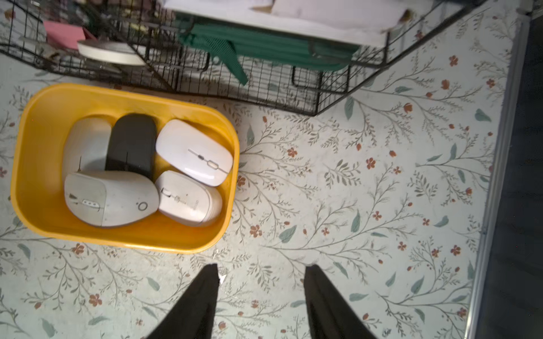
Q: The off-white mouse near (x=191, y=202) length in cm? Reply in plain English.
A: At full length, the off-white mouse near (x=191, y=202) measures close to 9.5 cm.
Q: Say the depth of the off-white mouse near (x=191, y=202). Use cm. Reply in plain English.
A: The depth of the off-white mouse near (x=191, y=202) is 26.2 cm.
